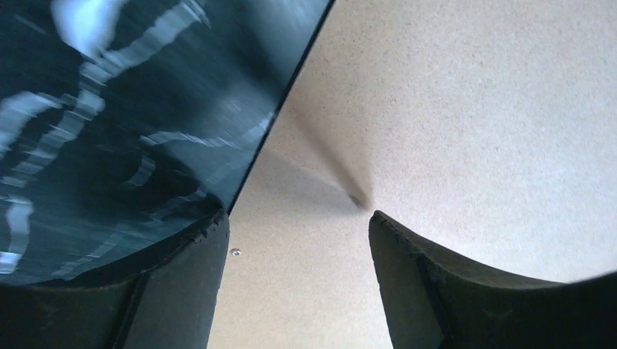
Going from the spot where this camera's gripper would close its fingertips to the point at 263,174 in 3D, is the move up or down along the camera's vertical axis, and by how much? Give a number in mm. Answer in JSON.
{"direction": "up", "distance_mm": 19}

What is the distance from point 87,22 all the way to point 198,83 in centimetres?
3.1

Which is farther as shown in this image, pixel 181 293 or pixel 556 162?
pixel 556 162

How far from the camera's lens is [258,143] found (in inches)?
4.79

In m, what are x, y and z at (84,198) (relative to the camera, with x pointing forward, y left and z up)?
(0.114, 0.080, -0.008)

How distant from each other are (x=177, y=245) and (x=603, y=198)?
0.712 ft

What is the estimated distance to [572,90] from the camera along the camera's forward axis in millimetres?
132

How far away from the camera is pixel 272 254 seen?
0.17m

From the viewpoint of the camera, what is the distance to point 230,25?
3.55 inches

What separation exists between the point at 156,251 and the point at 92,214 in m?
0.05

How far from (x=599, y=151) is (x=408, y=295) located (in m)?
0.14

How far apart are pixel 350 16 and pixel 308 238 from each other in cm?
10.7

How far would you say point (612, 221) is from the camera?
18.2cm

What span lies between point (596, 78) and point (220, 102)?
15.3 cm

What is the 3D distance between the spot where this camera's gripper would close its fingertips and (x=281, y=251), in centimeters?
3.0

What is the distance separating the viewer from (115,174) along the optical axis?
0.367ft

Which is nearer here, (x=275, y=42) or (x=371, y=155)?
(x=275, y=42)

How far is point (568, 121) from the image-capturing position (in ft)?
0.46

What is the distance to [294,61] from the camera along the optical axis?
104mm

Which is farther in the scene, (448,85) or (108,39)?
(448,85)

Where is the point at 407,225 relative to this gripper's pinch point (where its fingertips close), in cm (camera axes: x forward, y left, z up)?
(1.5, -5.7, -0.7)

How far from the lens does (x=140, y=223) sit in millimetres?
130

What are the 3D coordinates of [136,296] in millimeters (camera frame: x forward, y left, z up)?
(66, 35, -25)

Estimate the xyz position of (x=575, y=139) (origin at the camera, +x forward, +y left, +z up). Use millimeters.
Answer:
(146, -128, 18)

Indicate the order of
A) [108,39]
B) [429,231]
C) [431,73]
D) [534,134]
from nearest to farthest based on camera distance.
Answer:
[108,39] → [431,73] → [534,134] → [429,231]

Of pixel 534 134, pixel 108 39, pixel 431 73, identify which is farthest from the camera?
pixel 534 134

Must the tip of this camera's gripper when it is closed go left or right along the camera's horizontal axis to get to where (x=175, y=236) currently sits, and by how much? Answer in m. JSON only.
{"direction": "left", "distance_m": 0.040}
